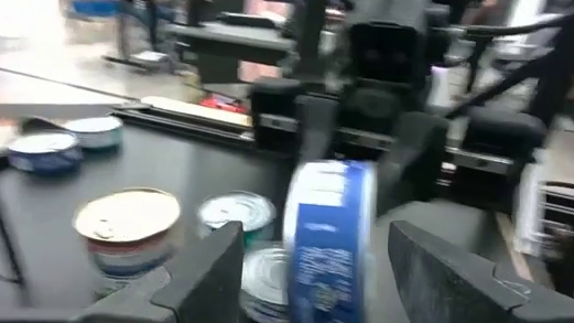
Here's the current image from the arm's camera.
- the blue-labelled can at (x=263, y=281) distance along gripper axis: 0.17 metres
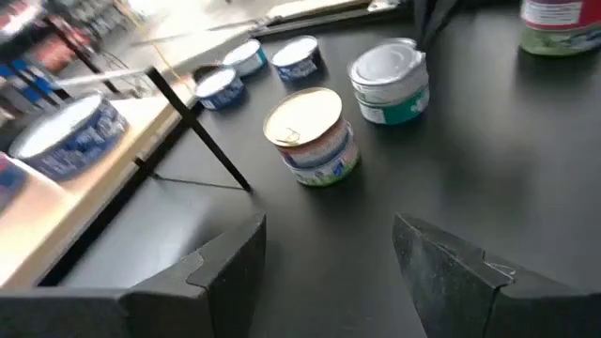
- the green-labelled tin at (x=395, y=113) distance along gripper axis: 0.26 metres
